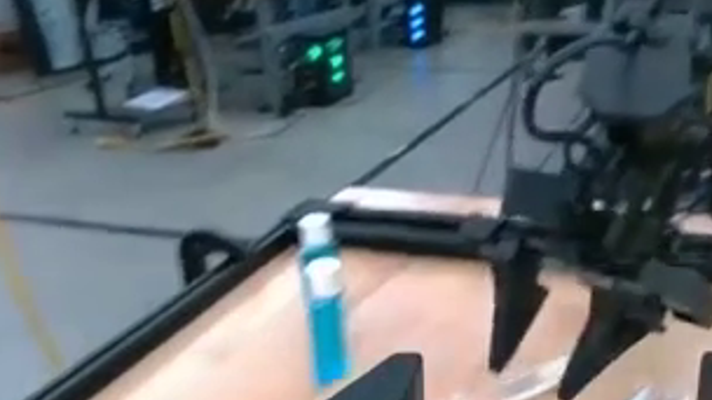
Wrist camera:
### Which is farther from the spot the photo was taken from, point (249, 211) or point (596, 1)?
point (249, 211)

### Please verify whether the lens is less than 3 meters from point (439, 12). Reply YES or NO.
NO.

### Who is nearer to the camera, point (446, 125) or point (631, 293)?
point (631, 293)

### What's the depth to point (507, 300)? [meters] Digits only.
0.49

### what depth is point (385, 185) at
[meters] Digits only.
3.79

### Determine the distance from point (439, 12) to point (631, 293). [meters] Digits only.
6.34

